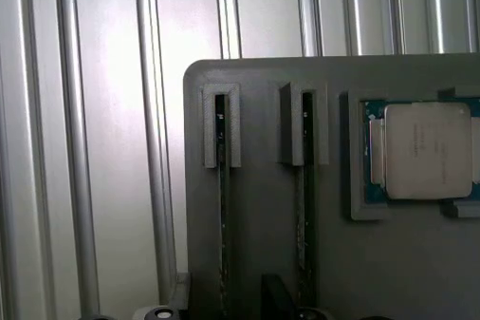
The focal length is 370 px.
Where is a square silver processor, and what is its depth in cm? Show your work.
Pixel: (425, 154)
Endpoints: (424, 103), (427, 199)
Apparent size = sqrt((427 - 424)^2 + (199 - 103)^2) = 96 px
True size: about 4.2 cm
Distance = focal length * true size / apparent size = 370 * 4.2 / 96 = 16.2 cm
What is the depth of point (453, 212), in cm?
16.6
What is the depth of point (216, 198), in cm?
17.2
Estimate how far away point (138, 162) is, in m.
0.186
